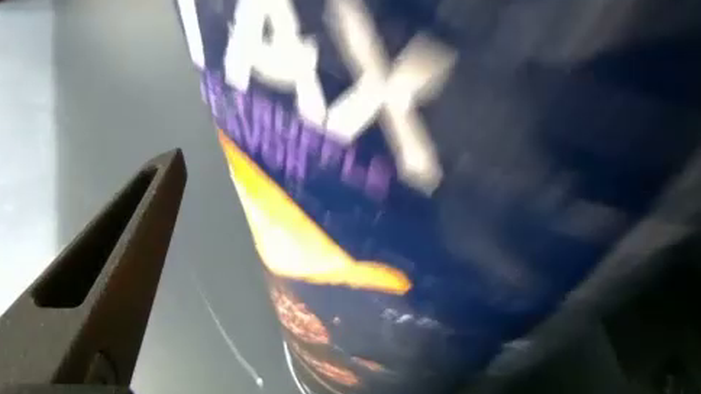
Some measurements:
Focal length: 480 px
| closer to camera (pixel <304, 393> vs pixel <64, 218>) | pixel <304, 393> |
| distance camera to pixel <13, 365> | 6.5 cm |
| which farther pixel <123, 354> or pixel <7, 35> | pixel <7, 35> |
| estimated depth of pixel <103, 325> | 7.7 cm |
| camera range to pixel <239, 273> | 19.7 cm |
